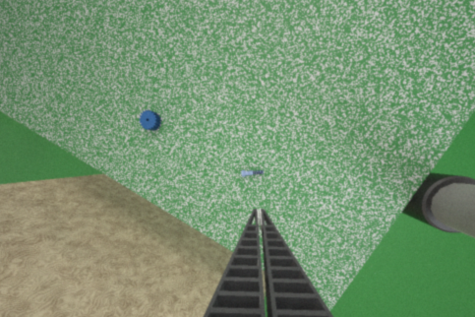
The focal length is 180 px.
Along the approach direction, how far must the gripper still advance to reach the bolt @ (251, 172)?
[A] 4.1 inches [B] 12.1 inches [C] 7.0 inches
C
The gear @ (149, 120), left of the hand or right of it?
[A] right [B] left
B
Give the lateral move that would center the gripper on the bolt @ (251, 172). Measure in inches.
0.2 inches to the left
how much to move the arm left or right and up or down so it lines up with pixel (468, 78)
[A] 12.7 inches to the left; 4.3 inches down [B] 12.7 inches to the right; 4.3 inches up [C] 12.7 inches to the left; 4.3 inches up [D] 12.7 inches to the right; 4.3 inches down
B
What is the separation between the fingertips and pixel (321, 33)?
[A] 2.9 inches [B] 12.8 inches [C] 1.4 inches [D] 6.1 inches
B
